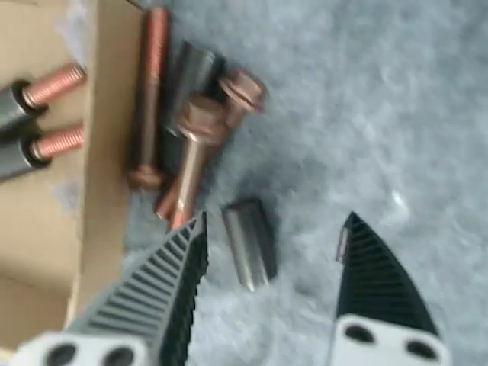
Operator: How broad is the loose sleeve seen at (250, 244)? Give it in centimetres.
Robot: 2.0 centimetres wide.
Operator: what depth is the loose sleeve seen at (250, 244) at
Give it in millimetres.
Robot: Its depth is about 150 millimetres.
